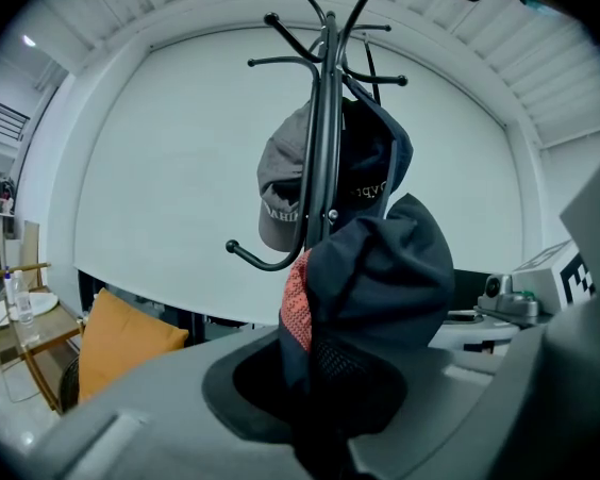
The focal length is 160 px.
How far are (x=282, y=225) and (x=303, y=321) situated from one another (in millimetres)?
197

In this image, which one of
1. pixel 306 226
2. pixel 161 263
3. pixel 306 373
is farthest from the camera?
pixel 161 263

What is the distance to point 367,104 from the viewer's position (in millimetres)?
168

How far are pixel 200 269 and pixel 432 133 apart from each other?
4.239ft

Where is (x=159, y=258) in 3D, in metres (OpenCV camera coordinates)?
(-0.575, 0.069, 0.529)

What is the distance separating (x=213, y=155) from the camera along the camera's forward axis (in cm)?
56.3

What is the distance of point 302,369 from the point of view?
81mm

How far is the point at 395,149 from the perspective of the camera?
15.2 centimetres

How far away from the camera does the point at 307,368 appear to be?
8.3 cm

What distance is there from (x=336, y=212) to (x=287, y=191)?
0.092 meters

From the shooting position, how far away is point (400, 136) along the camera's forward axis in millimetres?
156

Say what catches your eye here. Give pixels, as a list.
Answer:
- garment [373,295]

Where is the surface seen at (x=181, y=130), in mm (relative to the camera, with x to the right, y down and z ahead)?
(-538, -507, 556)

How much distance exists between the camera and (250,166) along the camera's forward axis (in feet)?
1.872

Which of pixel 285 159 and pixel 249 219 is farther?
pixel 249 219

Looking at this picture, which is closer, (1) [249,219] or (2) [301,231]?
(2) [301,231]

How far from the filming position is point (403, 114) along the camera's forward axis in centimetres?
63.1

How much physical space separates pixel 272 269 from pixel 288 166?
151 mm
